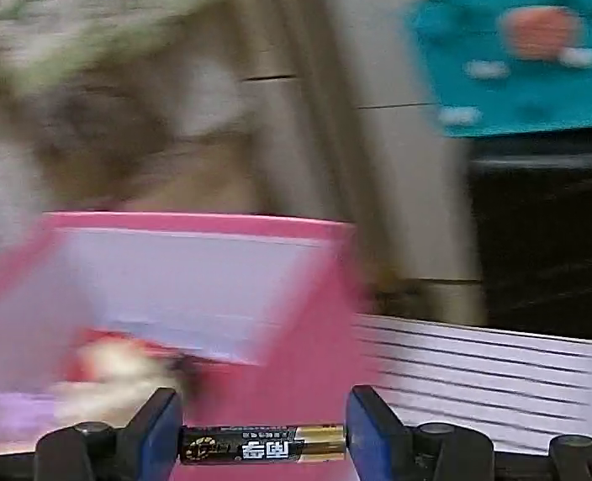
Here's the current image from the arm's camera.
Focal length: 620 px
Euclidean point (54, 52)–point (549, 105) (cm):
74.9
nearest pick (point (81, 92), point (528, 166)):
point (528, 166)
point (54, 52) depth from viewpoint (cm):
92.7
distance between point (520, 384) and point (528, 166) (cm):
51.6
